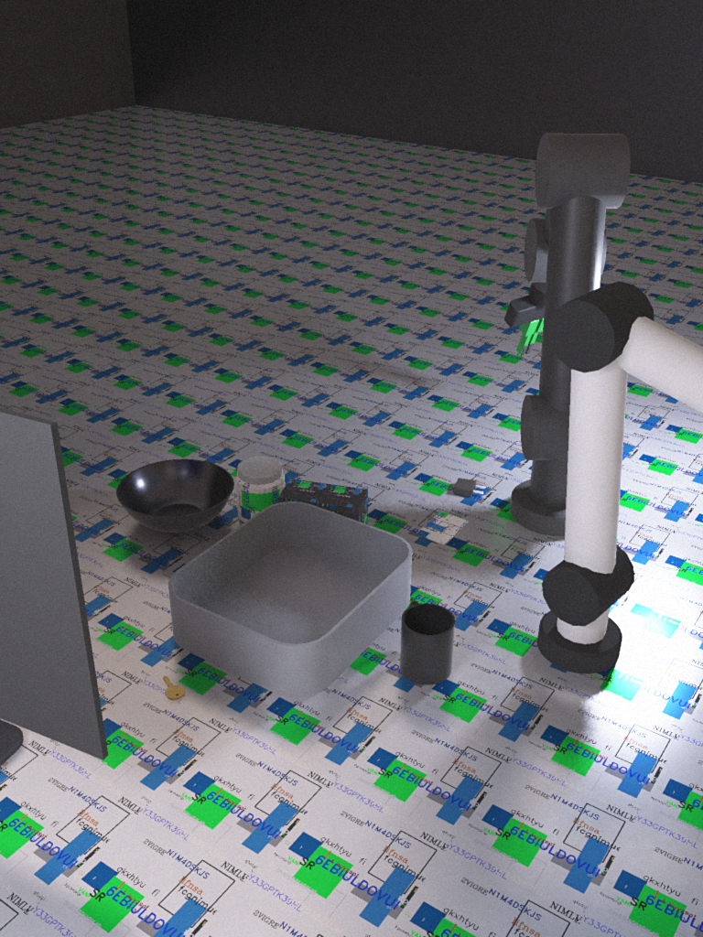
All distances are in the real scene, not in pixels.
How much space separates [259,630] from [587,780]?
0.49 meters

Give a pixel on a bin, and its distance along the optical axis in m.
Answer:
(291, 597), 1.436 m

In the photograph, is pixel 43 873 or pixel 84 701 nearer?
pixel 84 701

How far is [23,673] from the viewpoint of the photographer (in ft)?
3.20

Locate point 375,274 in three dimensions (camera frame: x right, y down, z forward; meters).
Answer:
(0.069, -0.556, 2.782)

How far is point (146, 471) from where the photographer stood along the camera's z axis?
1662 mm

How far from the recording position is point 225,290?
2.65 meters

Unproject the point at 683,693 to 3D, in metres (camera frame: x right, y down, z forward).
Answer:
(0.432, 0.293, 1.268)

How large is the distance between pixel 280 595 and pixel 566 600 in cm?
42.2

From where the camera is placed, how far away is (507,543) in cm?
157.1

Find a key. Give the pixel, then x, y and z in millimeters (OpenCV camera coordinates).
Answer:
(173, 690), at (-230, 287, 1259)

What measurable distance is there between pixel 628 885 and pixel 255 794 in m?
0.41

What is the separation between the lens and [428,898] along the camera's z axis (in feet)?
3.27

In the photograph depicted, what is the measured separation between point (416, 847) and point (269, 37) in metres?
4.41

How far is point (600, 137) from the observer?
4.639 feet

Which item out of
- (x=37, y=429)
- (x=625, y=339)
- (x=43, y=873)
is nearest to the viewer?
(x=37, y=429)

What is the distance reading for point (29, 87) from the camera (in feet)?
15.57

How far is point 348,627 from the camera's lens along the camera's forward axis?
127.3 centimetres

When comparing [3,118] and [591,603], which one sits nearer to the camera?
[591,603]
